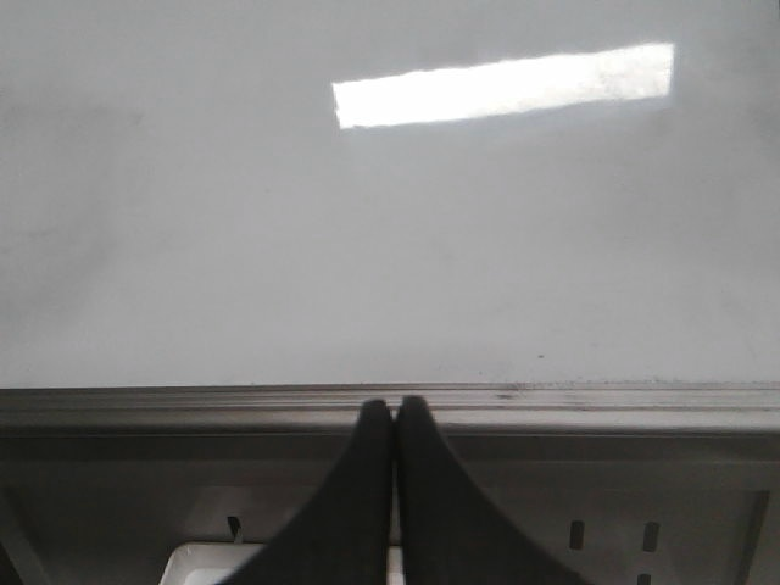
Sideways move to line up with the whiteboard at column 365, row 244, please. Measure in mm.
left by 12 millimeters
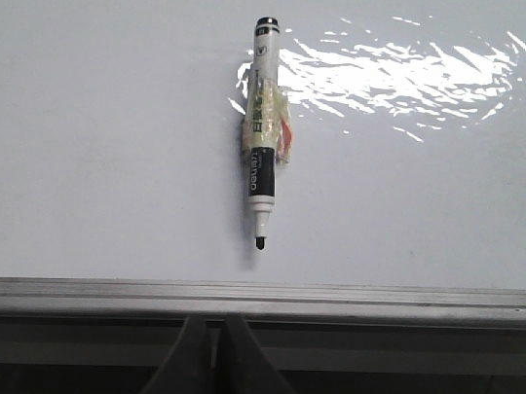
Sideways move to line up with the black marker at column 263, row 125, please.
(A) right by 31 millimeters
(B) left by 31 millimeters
(A)
